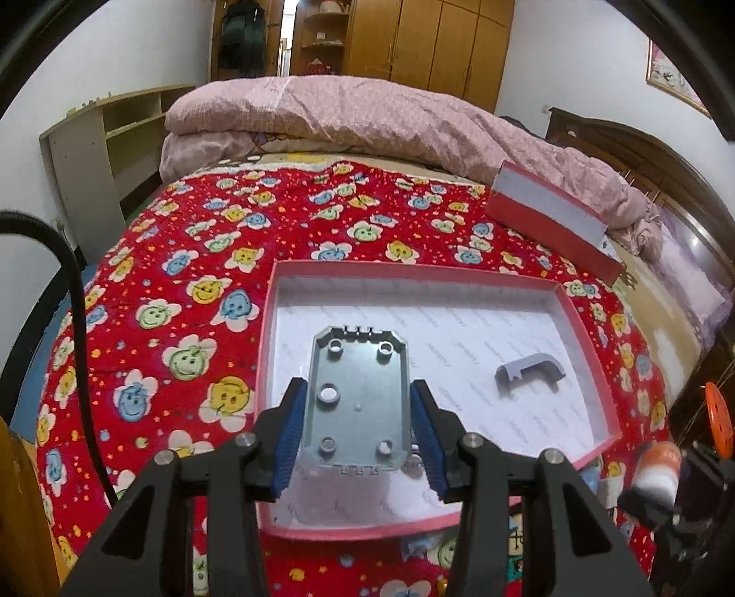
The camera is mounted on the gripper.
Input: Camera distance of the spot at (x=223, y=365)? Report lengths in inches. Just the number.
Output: 7
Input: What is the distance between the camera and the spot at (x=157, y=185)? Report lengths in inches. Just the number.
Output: 60
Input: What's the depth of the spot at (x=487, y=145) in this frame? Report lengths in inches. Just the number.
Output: 24
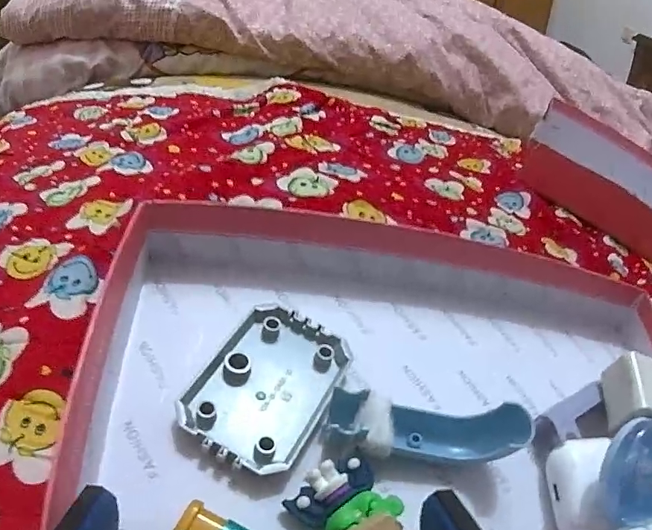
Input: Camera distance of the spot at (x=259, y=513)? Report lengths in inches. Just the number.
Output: 5
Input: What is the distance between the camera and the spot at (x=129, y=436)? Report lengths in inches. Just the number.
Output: 5
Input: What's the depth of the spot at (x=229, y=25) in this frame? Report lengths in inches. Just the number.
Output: 23
